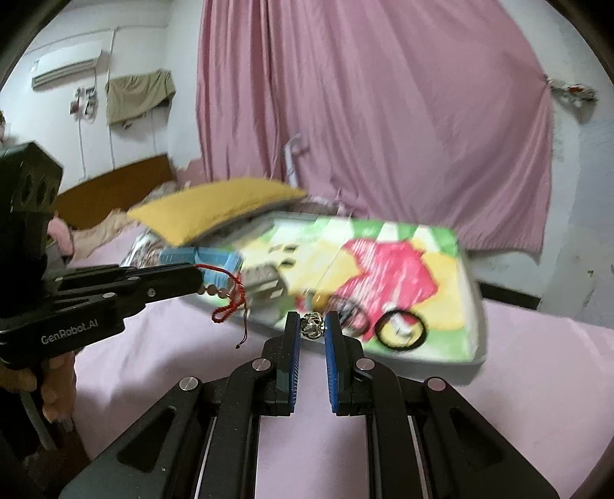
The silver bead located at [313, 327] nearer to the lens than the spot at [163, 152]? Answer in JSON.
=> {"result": true}
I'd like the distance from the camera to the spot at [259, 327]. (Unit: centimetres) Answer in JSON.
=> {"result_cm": 21.2}
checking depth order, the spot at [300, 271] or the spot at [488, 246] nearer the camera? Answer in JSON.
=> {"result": "spot at [300, 271]"}
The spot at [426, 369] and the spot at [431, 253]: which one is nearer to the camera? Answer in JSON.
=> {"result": "spot at [426, 369]"}
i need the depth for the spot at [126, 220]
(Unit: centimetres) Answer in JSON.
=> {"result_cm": 158.2}
